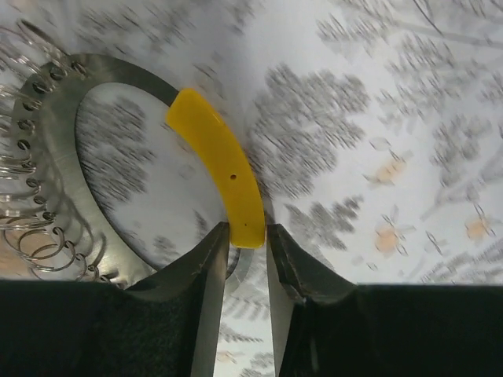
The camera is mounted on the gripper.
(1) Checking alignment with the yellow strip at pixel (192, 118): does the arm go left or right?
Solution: The yellow strip at pixel (192, 118)? left.
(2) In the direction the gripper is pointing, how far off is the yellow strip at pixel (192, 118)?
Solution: The yellow strip at pixel (192, 118): 1.9 cm.
